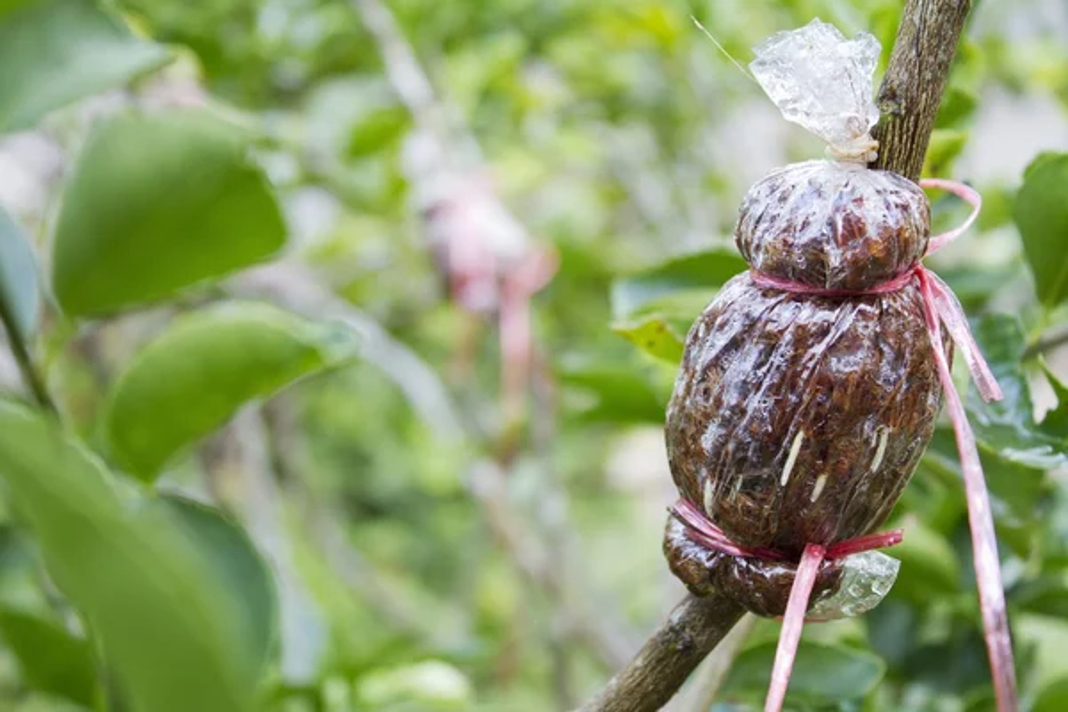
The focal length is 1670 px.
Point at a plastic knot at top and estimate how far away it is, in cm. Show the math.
Location: (825, 86)
Edges: (782, 32), (874, 159)
Span in pixels = √((874 - 782)² + (159 - 32)²) = 157 px
Physical span ≈ 4.1 cm
Depth = focal length × physical span / span in pixels = 1670 × 4.1 / 157 = 43.6 cm
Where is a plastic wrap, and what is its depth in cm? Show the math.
Location: (809, 362)
Edges: (771, 613), (846, 41)
Span in pixels = √((846 - 771)² + (613 - 41)²) = 577 px
Physical span ≈ 14.2 cm
Depth = focal length × physical span / span in pixels = 1670 × 14.2 / 577 = 41.1 cm
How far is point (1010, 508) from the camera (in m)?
0.55
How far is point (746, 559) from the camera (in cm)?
41.3
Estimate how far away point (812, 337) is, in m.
0.41
